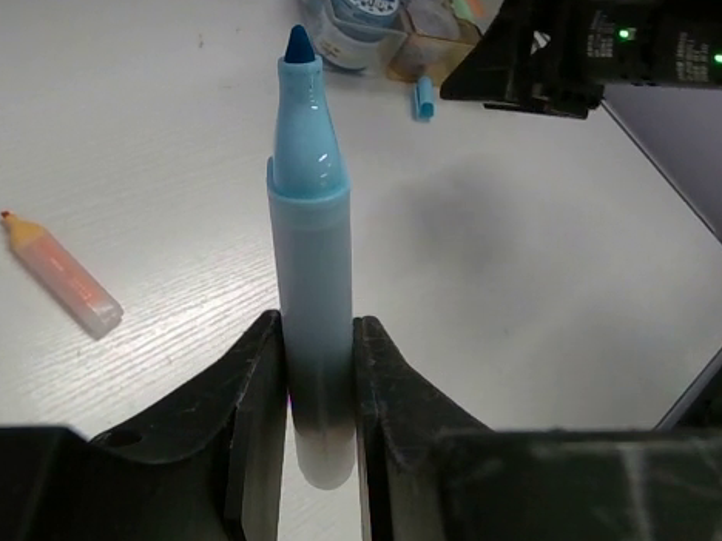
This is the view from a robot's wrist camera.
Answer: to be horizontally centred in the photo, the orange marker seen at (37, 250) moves right.
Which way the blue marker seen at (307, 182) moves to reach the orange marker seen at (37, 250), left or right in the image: left.
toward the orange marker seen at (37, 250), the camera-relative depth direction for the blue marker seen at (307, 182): farther
